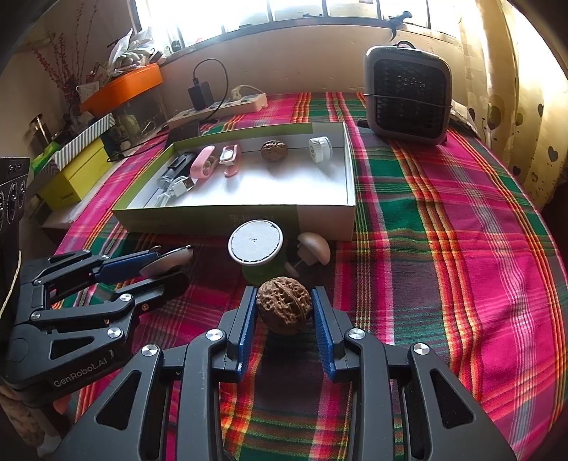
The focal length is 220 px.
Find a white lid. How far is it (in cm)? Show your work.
Position in the image: (255, 242)
Opposite edges: (228, 242), (282, 242)
Span in the image = 282 - 228 = 54 px
True span ≈ 3.4 cm
Depth = focal length × true span / span in the image = 220 × 3.4 / 54 = 13.9 cm
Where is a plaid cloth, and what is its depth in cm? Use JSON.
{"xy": [450, 261], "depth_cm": 12.7}
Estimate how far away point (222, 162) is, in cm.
22.1
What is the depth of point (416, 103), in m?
0.190
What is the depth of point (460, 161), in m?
0.206
